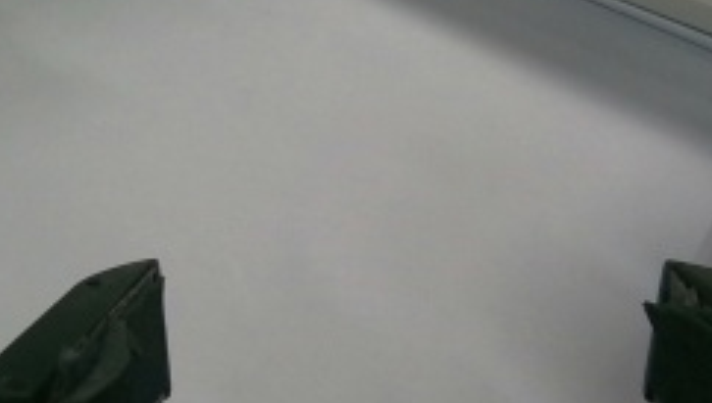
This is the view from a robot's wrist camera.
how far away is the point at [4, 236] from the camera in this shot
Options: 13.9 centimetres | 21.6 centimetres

21.6 centimetres

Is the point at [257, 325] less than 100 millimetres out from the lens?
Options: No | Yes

No

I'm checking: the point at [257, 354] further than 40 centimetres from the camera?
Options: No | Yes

No

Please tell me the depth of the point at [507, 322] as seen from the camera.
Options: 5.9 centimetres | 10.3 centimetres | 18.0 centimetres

18.0 centimetres

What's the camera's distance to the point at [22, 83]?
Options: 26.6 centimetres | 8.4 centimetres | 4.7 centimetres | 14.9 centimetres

26.6 centimetres

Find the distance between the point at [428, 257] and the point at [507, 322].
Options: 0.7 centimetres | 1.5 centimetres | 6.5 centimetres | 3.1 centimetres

3.1 centimetres

